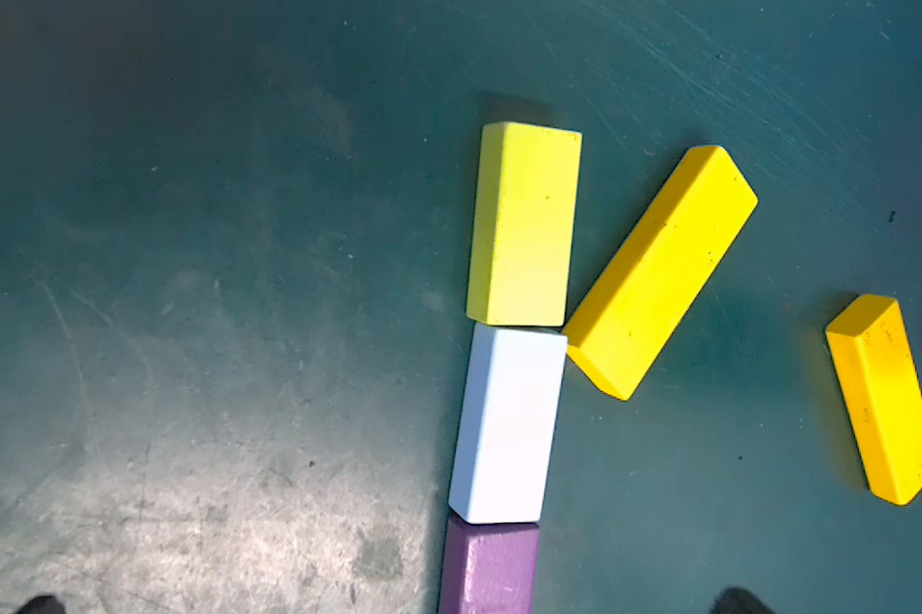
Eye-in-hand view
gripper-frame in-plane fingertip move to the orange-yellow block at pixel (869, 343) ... Right 0.202 m, down 0.077 m.
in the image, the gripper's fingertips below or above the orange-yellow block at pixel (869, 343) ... Below.
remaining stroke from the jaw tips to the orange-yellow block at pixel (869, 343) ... 0.157 m.
